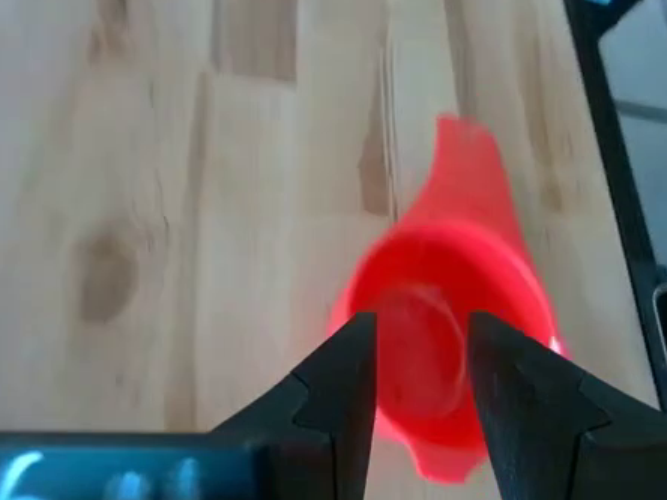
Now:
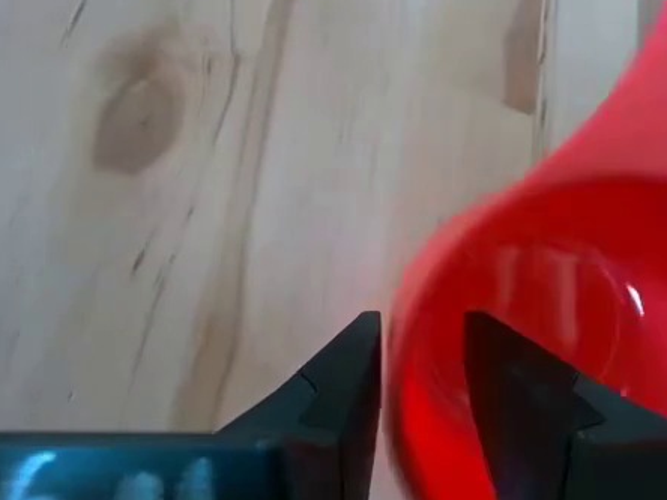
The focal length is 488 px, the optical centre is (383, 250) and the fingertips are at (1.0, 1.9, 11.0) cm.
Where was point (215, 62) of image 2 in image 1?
[154, 232]
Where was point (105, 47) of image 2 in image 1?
[76, 241]
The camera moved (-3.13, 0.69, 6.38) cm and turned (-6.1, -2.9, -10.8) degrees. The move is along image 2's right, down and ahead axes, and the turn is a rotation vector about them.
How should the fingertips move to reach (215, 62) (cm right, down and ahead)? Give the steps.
In image 1: (154, 232)
Lens distortion: small
With the camera's turn undone = (154, 232) rotated by (6.1, 2.9, 10.8) degrees = (193, 141)
Disparity in y = 141 - 62 = 79 px
Pixels from centre = 141 - 250 = -109 px
Depth = (focal length * move down - pixels from centre * move ahead) / disparity = (488 * 0.69 - (-109) * 6.38) / 79 = (336.72 - (-695.42)) / 79 = 1032.14 / 79 = 13.1 cm
Right of the camera = (x - centre x) * depth / focal length = (215 - 383) * 13.1 / 488 = -4.5 cm
Down from the camera = (y - centre y) * depth / focal length = (62 - 250) * 13.1 / 488 = -5.0 cm
Offset = (right, down, depth) - fingertips = (-4.5, -5.0, 13.1) - (1.0, 1.9, 11.0) = (-5.5, -6.9, 2.1) cm
Between the fingers? no
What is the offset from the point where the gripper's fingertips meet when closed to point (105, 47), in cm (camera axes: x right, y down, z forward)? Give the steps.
In image 1: (76, 241)
Lens distortion: small
With the camera's turn undone = (76, 241) rotated by (6.1, 2.9, 10.8) degrees = (117, 136)
Disparity in y = 136 - 47 = 89 px
Pixels from centre = 136 - 250 = -114 px
Depth = (focal length * move down - pixels from centre * move ahead) / disparity = (488 * 0.69 - (-114) * 6.38) / 89 = (336.72 - (-727.32)) / 89 = 1064.04 / 89 = 12.0 cm
Right of the camera = (x - centre x) * depth / focal length = (105 - 383) * 12.0 / 488 = -6.8 cm
Down from the camera = (y - centre y) * depth / focal length = (47 - 250) * 12.0 / 488 = -5.0 cm
Offset = (right, down, depth) - fingertips = (-6.8, -5.0, 12.0) - (1.0, 1.9, 11.0) = (-7.8, -6.9, 1.0) cm
Between the fingers? no
